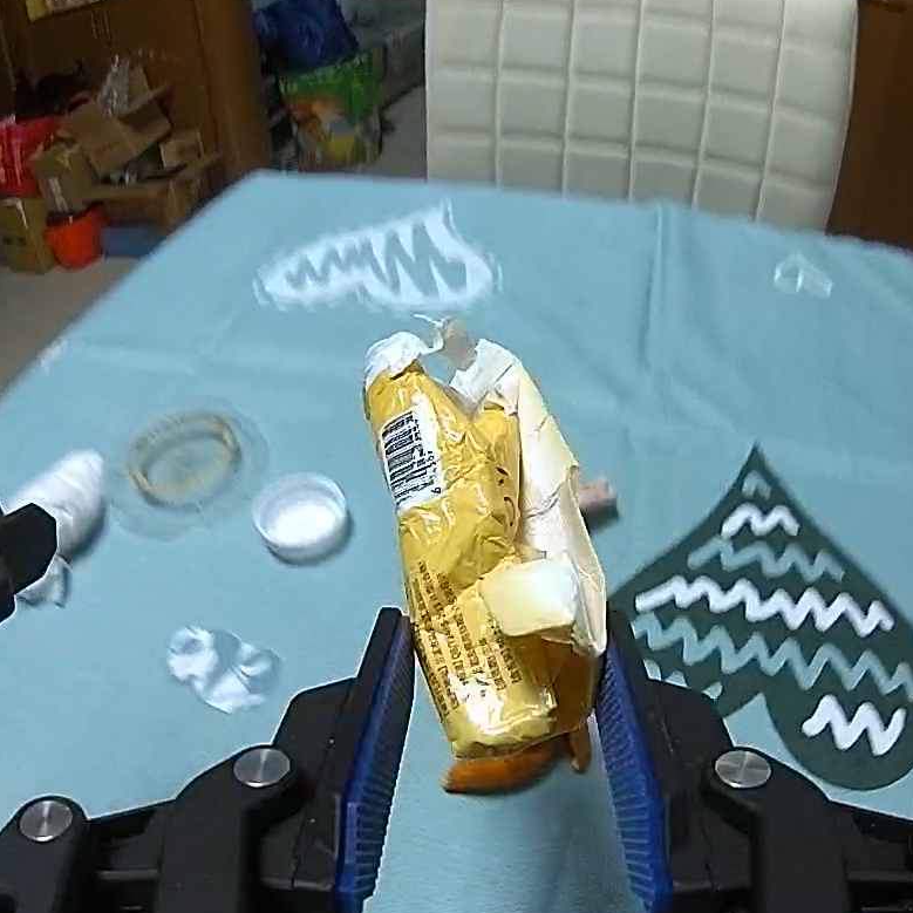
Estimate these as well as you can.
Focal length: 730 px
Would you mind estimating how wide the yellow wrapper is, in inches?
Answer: 1.3 inches
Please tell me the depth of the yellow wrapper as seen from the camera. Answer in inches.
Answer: 4.5 inches
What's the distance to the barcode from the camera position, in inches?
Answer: 5.2 inches
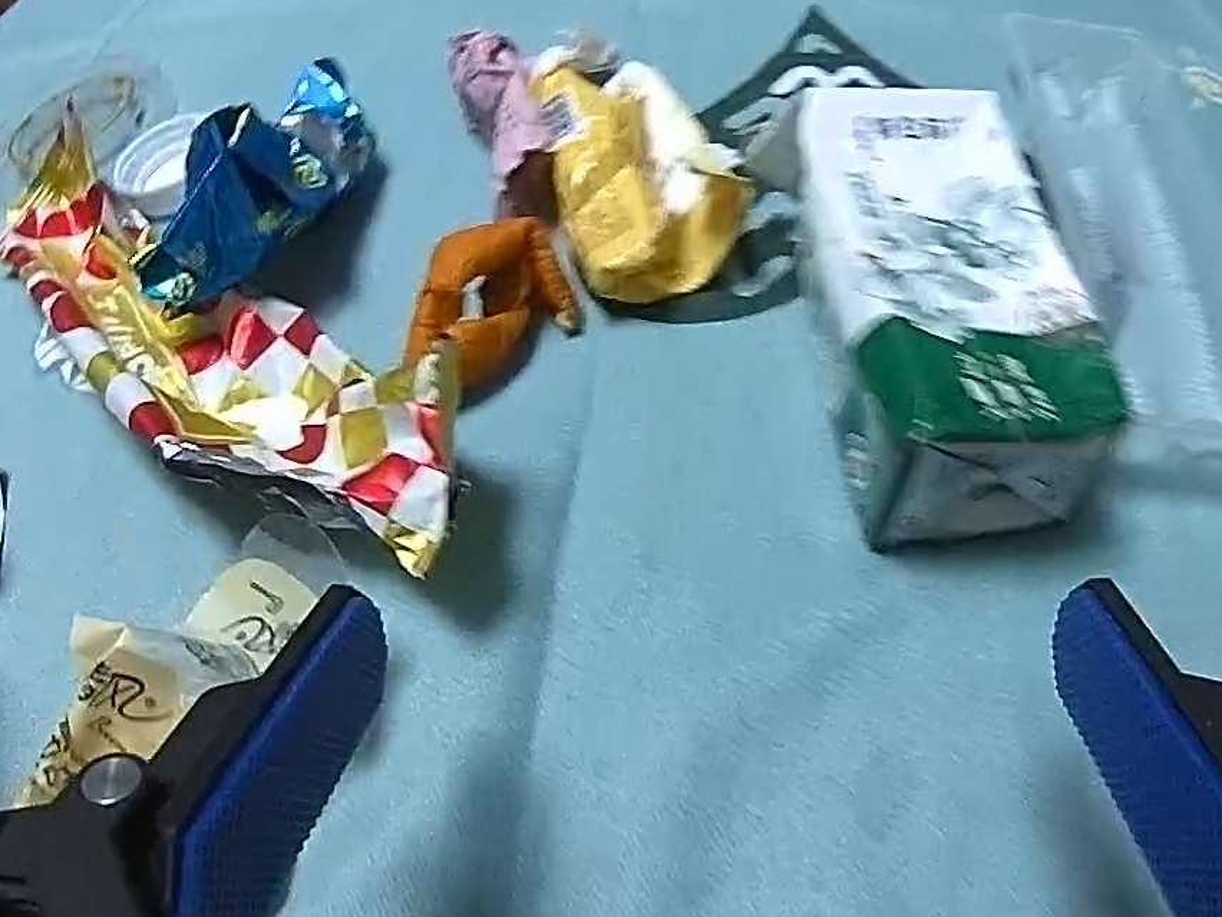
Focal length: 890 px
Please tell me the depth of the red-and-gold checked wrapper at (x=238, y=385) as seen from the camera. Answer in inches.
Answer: 7.2 inches
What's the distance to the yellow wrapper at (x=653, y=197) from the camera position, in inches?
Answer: 8.2 inches
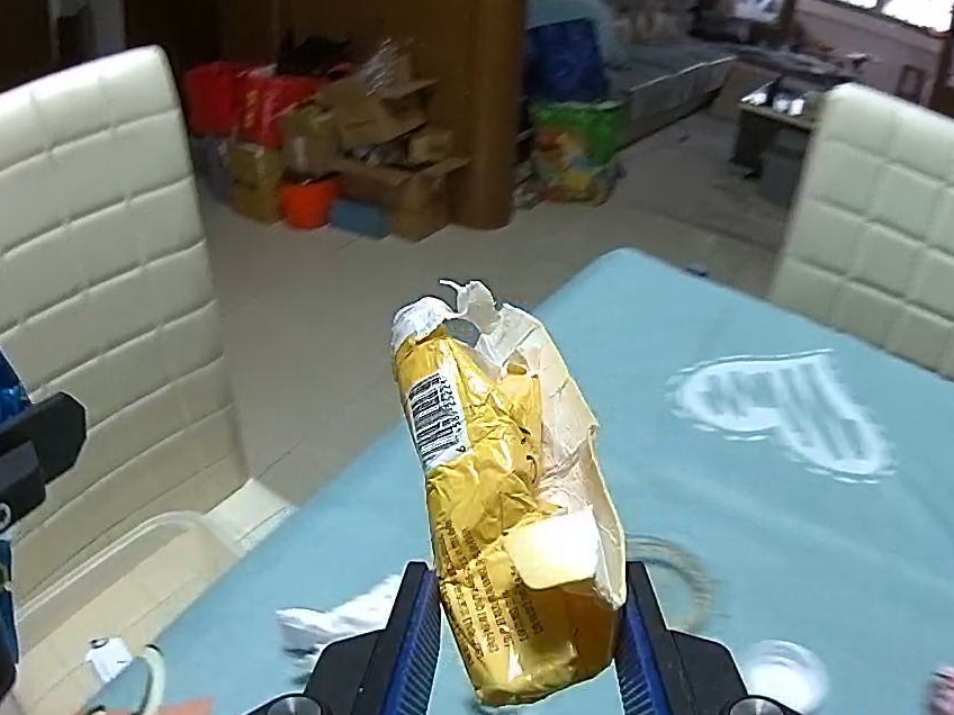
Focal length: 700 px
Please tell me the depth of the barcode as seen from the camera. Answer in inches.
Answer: 5.3 inches
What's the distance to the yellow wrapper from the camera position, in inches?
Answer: 4.5 inches
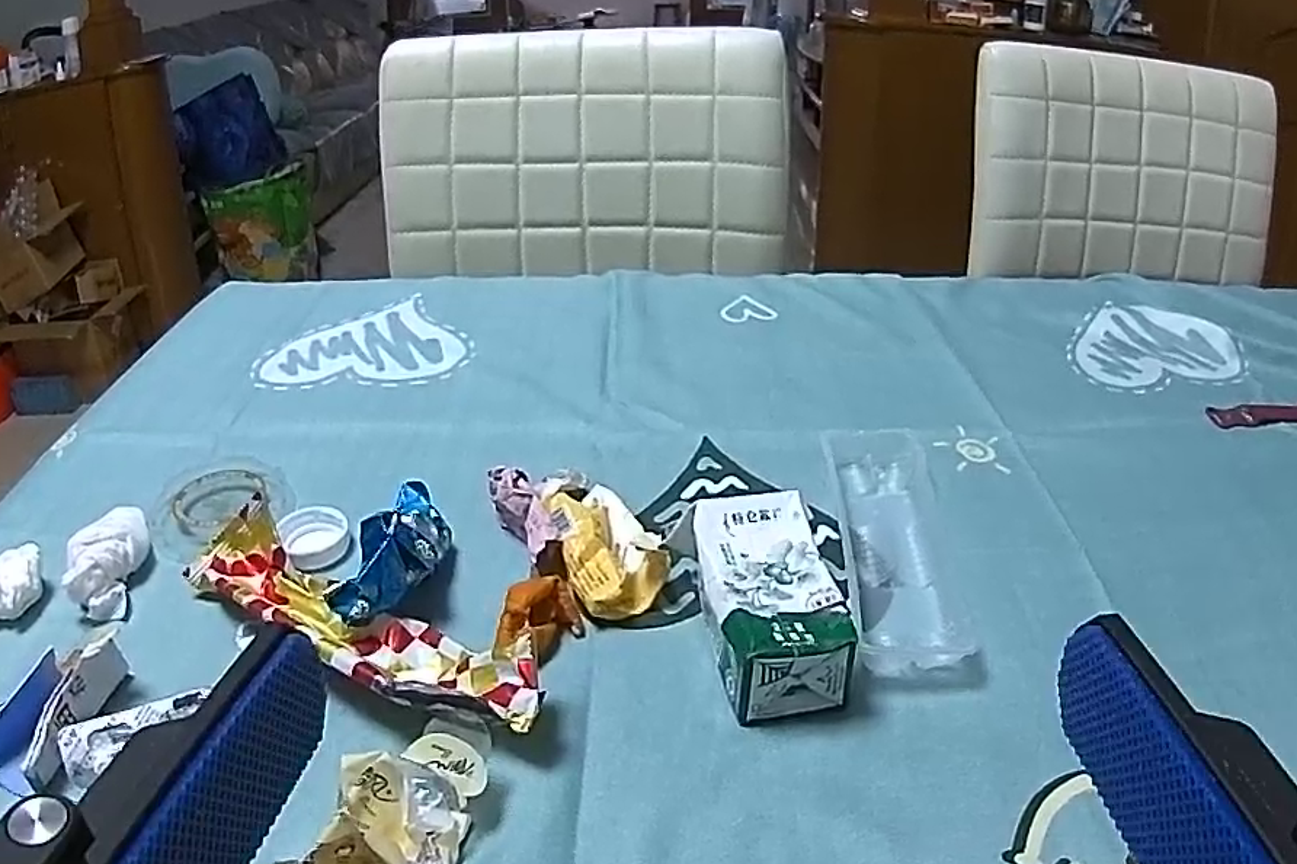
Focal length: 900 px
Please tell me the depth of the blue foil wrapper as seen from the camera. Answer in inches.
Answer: 14.8 inches
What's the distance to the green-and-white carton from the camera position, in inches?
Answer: 13.5 inches
